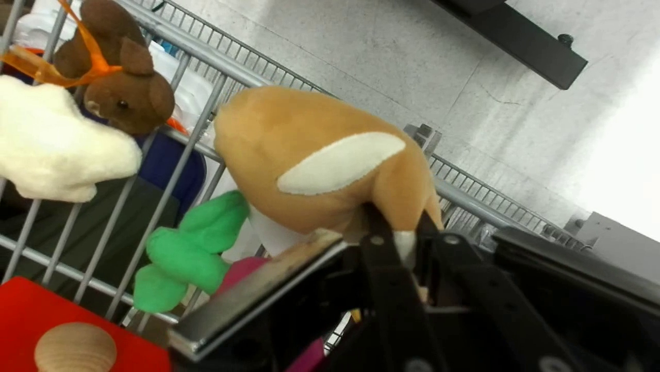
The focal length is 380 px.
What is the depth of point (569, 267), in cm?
11.1
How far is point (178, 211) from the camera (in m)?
0.60
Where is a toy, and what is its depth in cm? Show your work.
Position in the image: (304, 129)
Edges: (215, 120), (440, 220)
Size in the image = sqrt((440 - 215)**2 + (220 - 120)**2) = 246 px
Real size ~ 10.4 cm
Distance = focal length * real size / size in the image = 380 * 10.4 / 246 = 16.1 cm
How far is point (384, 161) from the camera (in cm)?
14.9
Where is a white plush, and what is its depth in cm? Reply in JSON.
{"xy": [62, 144], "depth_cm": 17.2}
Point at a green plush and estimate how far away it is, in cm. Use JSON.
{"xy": [188, 255], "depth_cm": 19.5}
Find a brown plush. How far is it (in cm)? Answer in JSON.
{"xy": [131, 111], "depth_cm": 16.9}
